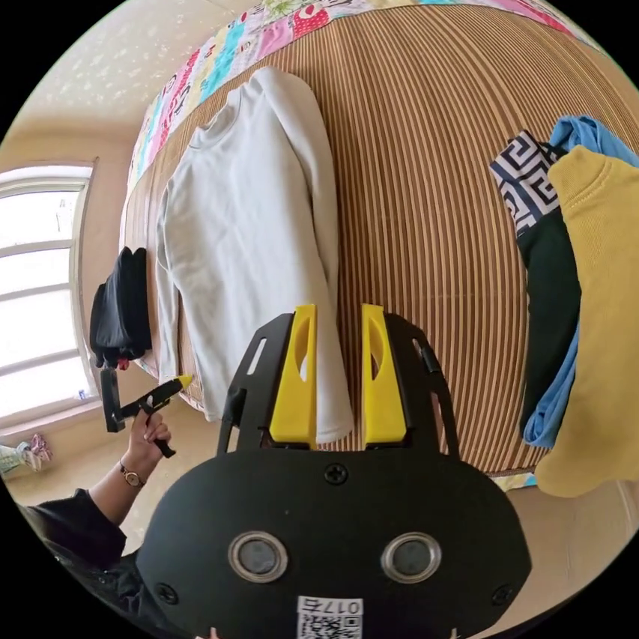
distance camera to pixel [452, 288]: 22.3 cm
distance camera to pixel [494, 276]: 19.4 cm
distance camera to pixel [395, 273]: 24.6 cm
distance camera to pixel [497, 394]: 20.7 cm
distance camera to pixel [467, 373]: 22.8 cm
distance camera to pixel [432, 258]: 23.0 cm
